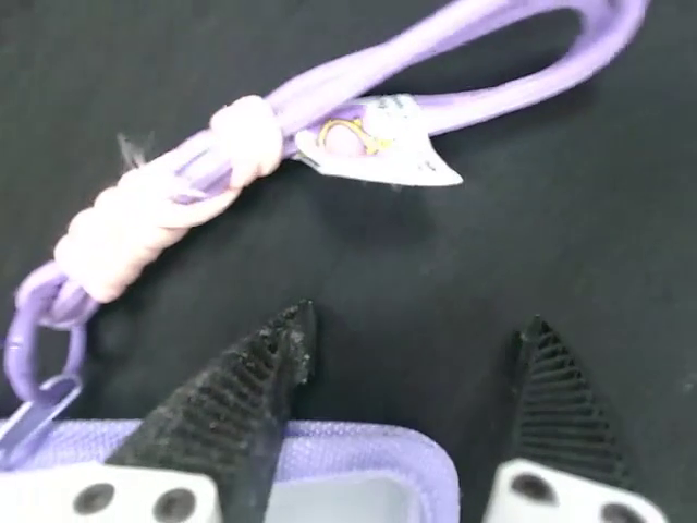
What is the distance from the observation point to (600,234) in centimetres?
13.1

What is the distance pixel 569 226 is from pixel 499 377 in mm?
44

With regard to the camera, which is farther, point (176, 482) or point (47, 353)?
point (47, 353)

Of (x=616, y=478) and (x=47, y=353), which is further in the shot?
(x=47, y=353)

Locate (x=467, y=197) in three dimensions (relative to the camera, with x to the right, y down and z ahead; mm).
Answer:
(32, -14, 125)

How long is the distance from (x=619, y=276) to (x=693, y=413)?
0.051 m

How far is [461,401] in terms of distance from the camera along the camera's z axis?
0.135m

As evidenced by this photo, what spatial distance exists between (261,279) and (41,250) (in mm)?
53

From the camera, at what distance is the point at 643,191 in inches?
5.12

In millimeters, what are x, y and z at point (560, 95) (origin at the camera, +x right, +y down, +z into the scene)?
(54, -39, 123)

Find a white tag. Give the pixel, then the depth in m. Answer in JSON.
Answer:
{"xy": [380, 148], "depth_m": 0.110}

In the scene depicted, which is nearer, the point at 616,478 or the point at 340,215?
the point at 616,478

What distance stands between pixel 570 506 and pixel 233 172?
87 mm

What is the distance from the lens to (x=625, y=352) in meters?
0.139

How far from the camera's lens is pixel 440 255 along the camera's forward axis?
0.418 feet

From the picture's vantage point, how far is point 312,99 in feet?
0.353

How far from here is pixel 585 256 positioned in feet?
0.432

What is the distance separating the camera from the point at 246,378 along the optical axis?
10.2 centimetres
